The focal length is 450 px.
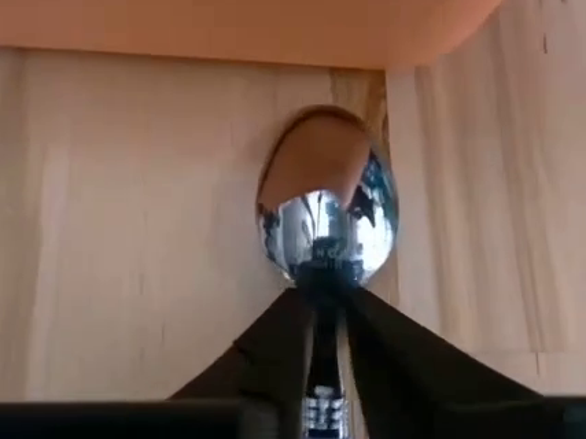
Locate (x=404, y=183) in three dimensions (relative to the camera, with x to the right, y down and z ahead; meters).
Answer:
(0.026, -0.008, 0.105)

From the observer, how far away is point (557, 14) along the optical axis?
11.2cm

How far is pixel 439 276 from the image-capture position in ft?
0.330

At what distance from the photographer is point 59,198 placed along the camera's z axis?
107 millimetres

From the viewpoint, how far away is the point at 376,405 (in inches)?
3.26

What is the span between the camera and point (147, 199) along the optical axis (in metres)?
0.105

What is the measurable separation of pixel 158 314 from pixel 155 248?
0.015 meters

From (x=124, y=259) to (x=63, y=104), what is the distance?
43 millimetres

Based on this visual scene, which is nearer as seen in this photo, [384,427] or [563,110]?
[384,427]

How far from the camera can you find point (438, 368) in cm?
6.5

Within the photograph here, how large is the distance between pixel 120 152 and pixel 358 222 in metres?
0.060

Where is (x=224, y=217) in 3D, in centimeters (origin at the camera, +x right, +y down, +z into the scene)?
(-1.6, 0.0, 10.1)

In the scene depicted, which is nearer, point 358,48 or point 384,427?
point 384,427

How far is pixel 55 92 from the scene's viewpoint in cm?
11.2

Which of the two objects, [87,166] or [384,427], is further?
[87,166]

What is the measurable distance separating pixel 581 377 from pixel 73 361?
11.3 centimetres

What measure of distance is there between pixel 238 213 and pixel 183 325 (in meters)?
0.028

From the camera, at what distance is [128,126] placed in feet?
0.358

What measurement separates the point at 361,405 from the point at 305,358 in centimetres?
2.1

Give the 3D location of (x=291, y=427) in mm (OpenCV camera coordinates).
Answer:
(0, 33, 70)

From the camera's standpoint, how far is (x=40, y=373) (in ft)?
0.324
